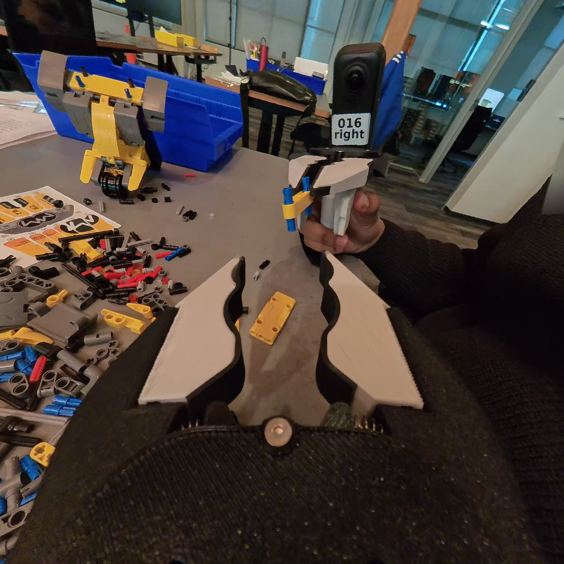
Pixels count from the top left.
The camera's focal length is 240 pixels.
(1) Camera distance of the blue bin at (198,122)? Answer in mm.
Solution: Around 368 millimeters.
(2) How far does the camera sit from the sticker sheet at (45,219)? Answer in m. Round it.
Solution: That's 0.26 meters.
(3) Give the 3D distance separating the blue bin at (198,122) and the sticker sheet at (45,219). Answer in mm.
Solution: approx 247 millimeters
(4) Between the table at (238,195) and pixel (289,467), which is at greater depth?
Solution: My answer is the table at (238,195).
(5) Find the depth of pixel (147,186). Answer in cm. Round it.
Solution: 35 centimeters, roughly.
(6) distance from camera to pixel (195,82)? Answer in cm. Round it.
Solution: Estimated at 51 centimeters.
